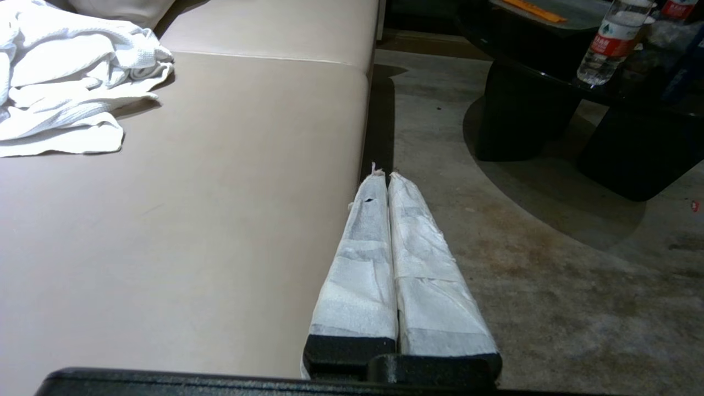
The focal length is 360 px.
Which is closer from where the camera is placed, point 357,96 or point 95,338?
point 95,338

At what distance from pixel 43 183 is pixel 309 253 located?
13.35 inches

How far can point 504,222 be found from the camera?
1.04m

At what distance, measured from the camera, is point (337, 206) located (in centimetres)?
44.5

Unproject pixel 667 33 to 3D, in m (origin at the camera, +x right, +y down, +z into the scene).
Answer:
(0.831, -0.446, 0.932)

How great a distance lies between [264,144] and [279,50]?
1.225 ft

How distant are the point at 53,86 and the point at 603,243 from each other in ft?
4.24

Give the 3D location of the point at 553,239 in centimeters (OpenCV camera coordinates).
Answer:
(57.2, 10.1, 100.3)

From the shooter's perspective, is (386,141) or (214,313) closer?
(214,313)

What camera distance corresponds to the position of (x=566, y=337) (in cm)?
79.9

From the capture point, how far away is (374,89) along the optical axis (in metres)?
1.57

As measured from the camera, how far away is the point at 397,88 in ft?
5.20

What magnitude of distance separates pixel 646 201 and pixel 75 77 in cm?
151.8

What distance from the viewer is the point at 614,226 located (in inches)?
41.41

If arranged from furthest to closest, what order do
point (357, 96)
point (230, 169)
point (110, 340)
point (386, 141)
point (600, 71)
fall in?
point (386, 141) → point (600, 71) → point (357, 96) → point (230, 169) → point (110, 340)

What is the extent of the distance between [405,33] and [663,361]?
6.119 ft

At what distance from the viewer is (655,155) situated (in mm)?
1045

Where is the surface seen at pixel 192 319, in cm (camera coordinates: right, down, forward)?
(-14.5, 10.6, 32.5)

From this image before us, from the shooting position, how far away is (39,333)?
0.31 metres

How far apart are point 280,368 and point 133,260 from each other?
0.19m

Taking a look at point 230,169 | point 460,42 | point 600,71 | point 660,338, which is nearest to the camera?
point 230,169

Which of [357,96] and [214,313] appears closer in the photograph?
[214,313]

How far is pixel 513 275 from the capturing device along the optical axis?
2.991 ft
